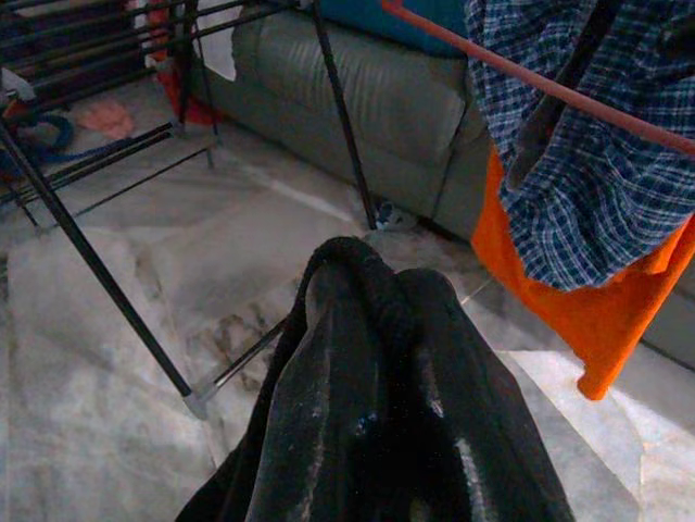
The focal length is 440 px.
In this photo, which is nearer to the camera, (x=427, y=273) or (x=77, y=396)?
(x=427, y=273)

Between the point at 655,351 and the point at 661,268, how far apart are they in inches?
21.34

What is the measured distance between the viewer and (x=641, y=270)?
45.4 cm

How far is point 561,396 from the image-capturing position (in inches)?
31.12

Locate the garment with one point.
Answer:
(369,381)

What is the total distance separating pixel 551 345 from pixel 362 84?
2.057 ft

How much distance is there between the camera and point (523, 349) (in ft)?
2.791

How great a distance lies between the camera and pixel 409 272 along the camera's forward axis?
0.087m

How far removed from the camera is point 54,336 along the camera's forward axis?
2.673 feet

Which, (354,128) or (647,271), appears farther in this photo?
(354,128)

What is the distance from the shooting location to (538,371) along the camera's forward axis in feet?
2.692

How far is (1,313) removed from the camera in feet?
2.759

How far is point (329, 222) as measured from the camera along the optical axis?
1042mm

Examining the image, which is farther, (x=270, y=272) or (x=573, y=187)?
(x=270, y=272)

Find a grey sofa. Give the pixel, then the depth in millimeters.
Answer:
[369, 98], 853 millimeters

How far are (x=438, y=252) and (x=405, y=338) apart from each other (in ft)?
3.137

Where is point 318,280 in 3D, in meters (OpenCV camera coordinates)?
(-0.006, 0.004, 0.086)

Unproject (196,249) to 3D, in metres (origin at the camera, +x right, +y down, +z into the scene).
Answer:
(-0.338, -0.019, 0.965)

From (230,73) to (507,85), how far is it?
0.707 m
